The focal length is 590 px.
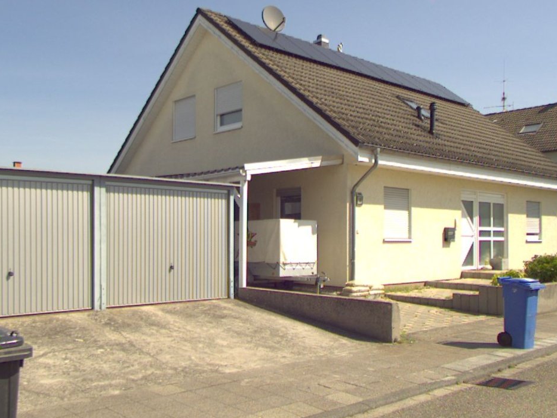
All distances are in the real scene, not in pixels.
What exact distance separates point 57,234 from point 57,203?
1.44 ft

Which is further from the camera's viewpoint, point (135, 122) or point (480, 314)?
point (135, 122)

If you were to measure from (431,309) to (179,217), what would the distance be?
17.8 feet

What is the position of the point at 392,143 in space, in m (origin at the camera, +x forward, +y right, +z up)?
(13.54, 2.49, 1.38)

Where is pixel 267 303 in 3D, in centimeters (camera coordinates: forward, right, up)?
(1046, -20, -160)

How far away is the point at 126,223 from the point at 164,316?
162 cm

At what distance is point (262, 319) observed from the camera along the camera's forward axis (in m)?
9.31

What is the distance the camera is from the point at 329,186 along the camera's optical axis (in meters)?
13.8

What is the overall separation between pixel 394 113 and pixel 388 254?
402 centimetres

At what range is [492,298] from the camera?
12.0m

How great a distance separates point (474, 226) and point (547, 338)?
8.61 metres

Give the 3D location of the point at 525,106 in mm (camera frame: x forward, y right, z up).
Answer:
(43645, 16980, 6798)

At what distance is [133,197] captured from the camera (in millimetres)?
9480

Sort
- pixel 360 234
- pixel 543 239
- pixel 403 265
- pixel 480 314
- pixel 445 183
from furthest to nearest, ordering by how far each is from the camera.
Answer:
pixel 543 239
pixel 445 183
pixel 403 265
pixel 360 234
pixel 480 314

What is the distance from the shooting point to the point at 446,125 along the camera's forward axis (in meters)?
18.2

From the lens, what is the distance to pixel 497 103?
45688 millimetres

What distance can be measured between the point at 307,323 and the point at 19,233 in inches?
179

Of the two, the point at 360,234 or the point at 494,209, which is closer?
the point at 360,234

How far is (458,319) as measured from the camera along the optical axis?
35.9 feet

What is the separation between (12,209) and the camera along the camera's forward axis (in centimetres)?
803

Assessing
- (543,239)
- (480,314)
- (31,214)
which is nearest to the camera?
(31,214)

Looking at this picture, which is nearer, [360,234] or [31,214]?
[31,214]

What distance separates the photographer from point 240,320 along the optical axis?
29.6 feet
